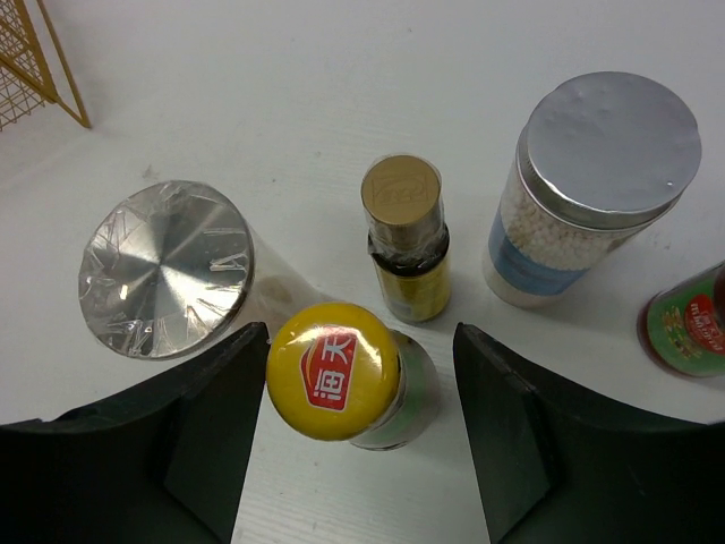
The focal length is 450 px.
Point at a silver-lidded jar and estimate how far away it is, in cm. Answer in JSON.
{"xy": [164, 269], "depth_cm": 15.9}
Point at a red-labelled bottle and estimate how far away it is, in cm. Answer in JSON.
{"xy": [689, 323], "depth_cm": 21.3}
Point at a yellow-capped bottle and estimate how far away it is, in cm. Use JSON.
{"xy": [333, 372], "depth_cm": 10.1}
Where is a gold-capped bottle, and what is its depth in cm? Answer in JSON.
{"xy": [403, 234], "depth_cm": 15.9}
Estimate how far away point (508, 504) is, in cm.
9.3
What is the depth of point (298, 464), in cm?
27.7
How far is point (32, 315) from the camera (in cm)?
34.0
